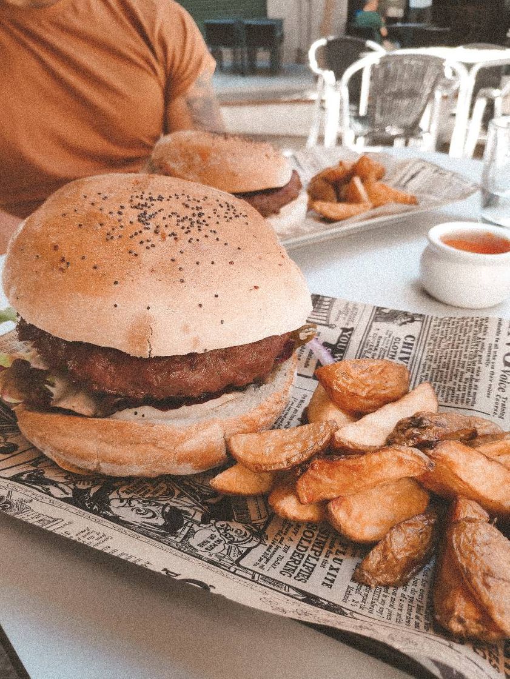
Query: If I'm looking through this camera, how far away is the bottom bun of burger @ (158, 431)? [m] Tell me briefly.
Result: 0.295 m or so.
Query: Depth of the potato wedge @ (453, 585) from the viewer? [m] Tell me briefly.
Result: Depth: 0.237 m.
Query: Please report the distance between the lens and the beef patty @ (158, 369). [m] Answer in a sentence.
Result: That's 0.293 m.
